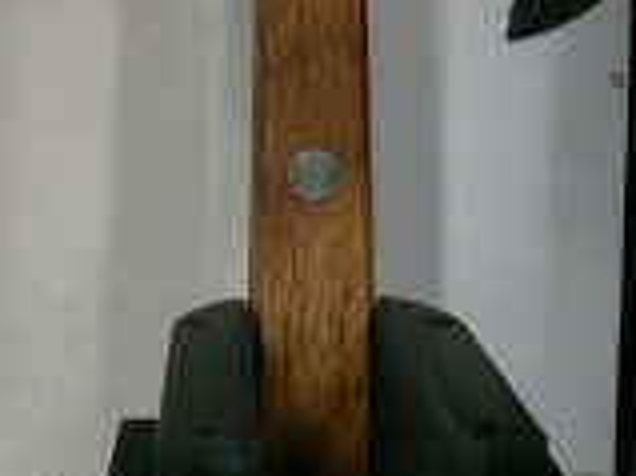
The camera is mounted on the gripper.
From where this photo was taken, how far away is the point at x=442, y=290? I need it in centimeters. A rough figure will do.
16
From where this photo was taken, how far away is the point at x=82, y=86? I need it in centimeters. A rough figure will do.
16
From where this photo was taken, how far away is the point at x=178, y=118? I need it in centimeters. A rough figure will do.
16
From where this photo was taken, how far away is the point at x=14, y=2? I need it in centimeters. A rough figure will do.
16
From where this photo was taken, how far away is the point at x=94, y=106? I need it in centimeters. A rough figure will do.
16
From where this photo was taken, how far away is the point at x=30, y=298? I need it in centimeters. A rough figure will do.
15
